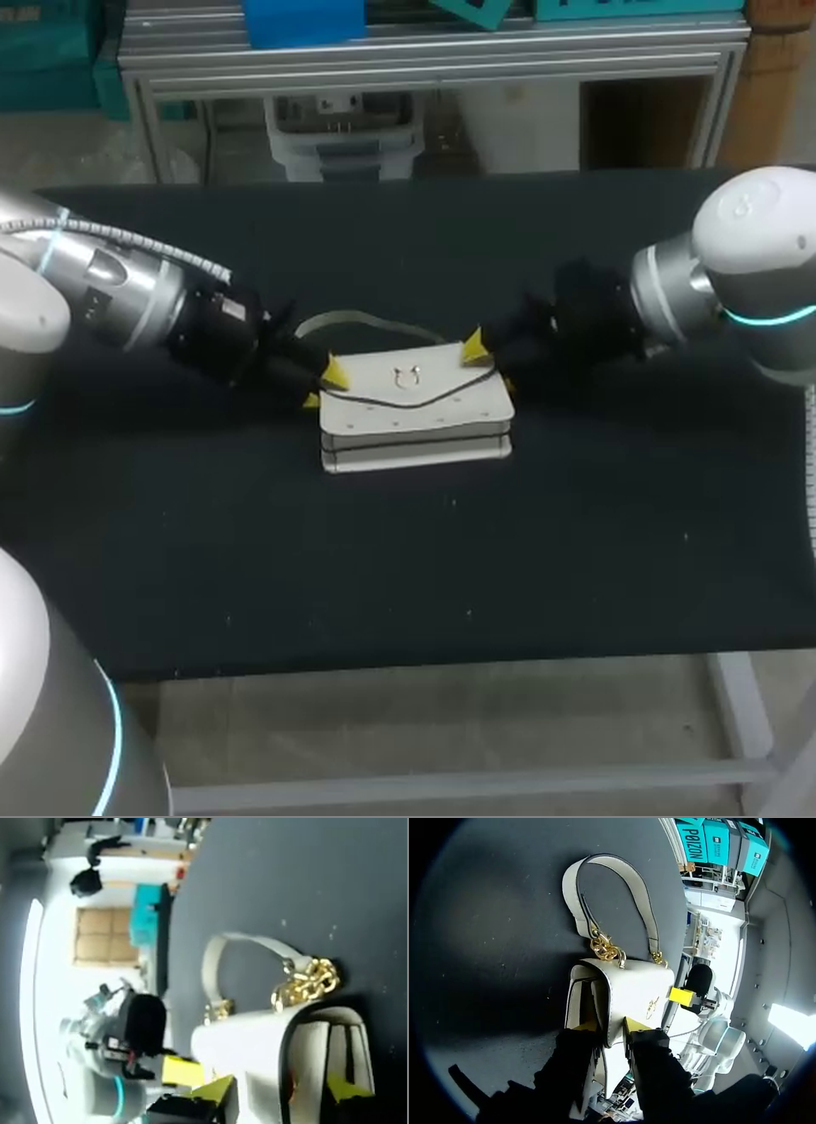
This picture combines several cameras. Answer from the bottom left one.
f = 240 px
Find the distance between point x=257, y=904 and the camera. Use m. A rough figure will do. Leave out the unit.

0.20

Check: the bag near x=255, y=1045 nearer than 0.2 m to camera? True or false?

true

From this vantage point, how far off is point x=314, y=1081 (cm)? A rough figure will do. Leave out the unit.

8

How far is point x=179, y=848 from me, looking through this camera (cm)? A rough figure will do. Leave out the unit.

331

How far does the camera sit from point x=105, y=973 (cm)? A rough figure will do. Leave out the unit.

307

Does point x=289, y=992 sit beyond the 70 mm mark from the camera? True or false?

true

